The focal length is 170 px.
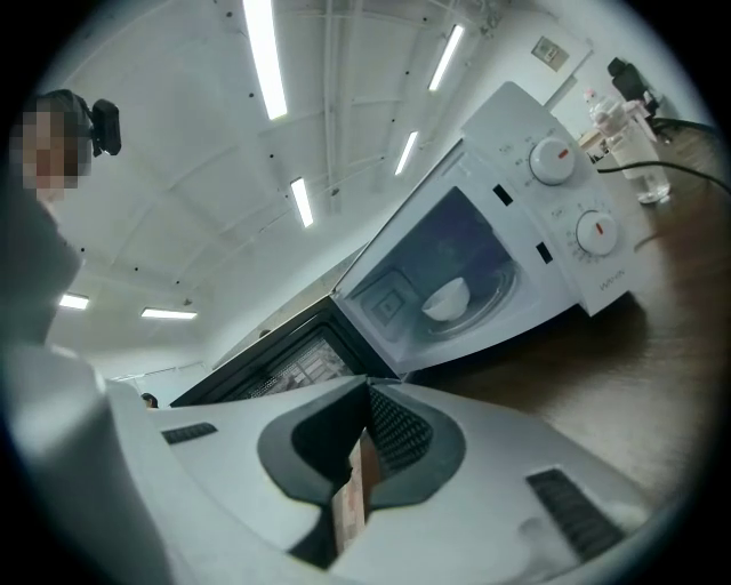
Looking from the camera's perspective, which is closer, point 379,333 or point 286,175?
point 379,333

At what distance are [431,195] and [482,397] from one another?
0.256m

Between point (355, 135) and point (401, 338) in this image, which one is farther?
point (355, 135)

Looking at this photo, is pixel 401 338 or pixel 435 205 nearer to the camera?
pixel 435 205

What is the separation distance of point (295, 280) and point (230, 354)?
2.784 metres

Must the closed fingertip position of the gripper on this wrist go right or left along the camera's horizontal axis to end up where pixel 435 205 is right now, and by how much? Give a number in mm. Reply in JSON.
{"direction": "right", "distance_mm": 89}

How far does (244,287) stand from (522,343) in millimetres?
4487

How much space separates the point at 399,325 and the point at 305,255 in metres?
4.033

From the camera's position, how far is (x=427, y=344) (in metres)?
0.311

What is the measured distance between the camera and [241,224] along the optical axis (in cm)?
280.9

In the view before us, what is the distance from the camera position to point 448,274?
0.471 m

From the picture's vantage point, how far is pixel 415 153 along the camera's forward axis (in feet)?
12.382

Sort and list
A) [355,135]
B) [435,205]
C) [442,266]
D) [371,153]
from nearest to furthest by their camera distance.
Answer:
[435,205]
[442,266]
[355,135]
[371,153]

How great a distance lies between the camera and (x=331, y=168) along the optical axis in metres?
3.031

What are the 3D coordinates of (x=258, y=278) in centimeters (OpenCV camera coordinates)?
(-251.1, -28.0, 360.1)

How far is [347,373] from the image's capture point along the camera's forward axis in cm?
31.1

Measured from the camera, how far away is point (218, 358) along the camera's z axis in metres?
3.701

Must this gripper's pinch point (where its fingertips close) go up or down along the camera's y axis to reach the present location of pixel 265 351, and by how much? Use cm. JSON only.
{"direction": "down", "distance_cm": 4.5}

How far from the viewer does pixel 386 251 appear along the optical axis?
249 mm

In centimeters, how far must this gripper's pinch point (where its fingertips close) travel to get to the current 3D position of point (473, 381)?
20.4

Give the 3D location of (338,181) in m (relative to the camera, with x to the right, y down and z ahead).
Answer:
(-0.641, -2.444, 3.456)

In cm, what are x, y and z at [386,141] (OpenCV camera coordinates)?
(42.8, -331.5, 311.4)

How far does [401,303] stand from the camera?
49.7 cm

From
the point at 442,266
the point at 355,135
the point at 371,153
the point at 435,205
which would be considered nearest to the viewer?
the point at 435,205

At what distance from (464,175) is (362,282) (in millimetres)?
224

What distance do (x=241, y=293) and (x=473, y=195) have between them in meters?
4.520

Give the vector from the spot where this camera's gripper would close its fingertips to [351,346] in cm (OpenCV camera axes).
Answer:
(-2.4, 5.7, 21.8)
